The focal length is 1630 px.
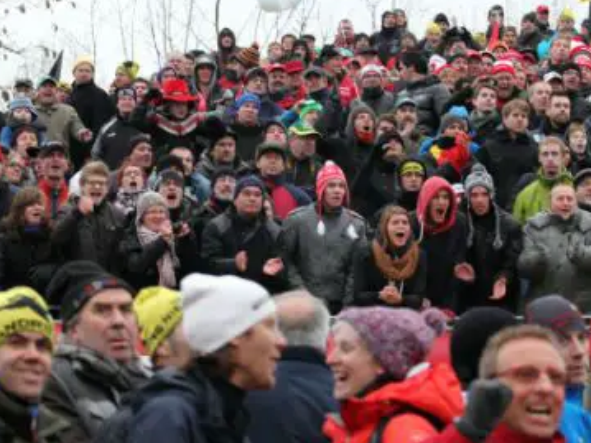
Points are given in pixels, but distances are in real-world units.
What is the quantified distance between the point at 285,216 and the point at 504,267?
6.66 feet

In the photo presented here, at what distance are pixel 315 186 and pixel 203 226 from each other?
6.04 feet

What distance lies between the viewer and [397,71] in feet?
70.9

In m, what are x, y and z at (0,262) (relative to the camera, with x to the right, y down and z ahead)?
(-2.31, 0.32, 12.85)

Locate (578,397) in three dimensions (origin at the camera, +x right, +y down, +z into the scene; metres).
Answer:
(1.26, 0.79, 7.29)

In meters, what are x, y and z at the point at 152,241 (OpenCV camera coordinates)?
(-1.10, 0.15, 12.59)

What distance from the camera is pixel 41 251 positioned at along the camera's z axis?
12828mm

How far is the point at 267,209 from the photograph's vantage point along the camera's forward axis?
1330 centimetres

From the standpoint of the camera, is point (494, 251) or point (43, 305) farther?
point (494, 251)

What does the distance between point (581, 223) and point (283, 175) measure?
2.90 meters

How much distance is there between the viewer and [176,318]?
23.2 feet

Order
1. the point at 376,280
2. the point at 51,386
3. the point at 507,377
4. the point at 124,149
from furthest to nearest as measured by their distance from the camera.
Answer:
the point at 124,149 > the point at 376,280 > the point at 51,386 > the point at 507,377

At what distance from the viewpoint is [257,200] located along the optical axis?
1314cm

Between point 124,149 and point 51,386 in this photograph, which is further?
point 124,149

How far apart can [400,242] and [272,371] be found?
275 inches

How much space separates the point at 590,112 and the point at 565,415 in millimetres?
10682

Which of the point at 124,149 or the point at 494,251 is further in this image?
the point at 124,149

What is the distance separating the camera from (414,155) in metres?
15.4

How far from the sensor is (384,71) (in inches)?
740

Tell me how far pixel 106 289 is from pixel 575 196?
7.16 m

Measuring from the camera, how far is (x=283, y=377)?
21.9ft

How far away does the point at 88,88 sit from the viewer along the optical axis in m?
17.9

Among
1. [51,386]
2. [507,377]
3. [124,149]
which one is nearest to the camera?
[507,377]
